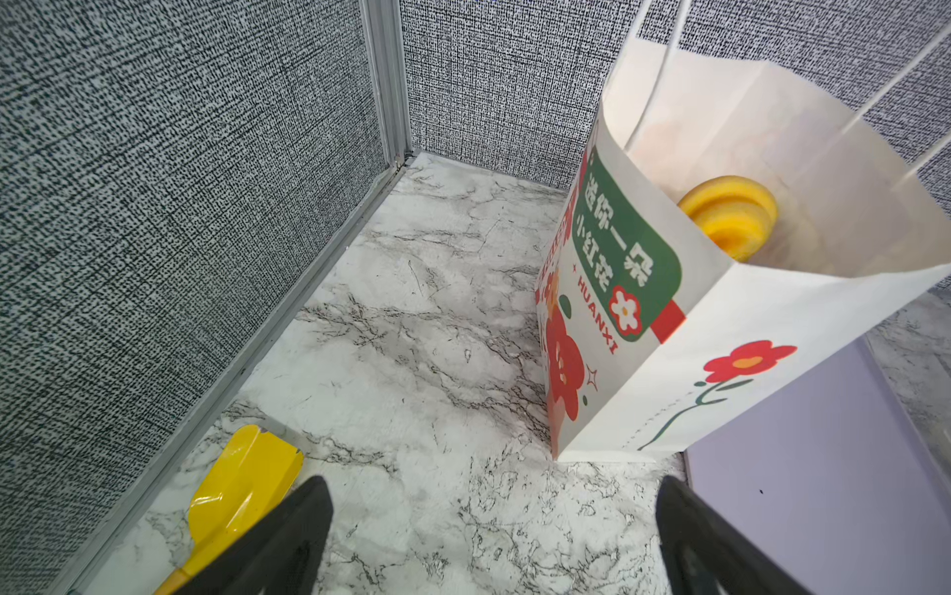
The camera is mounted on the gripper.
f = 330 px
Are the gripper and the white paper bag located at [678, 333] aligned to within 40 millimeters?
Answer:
Nope.
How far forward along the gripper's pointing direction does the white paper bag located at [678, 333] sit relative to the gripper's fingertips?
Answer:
Around 0.066 meters forward.
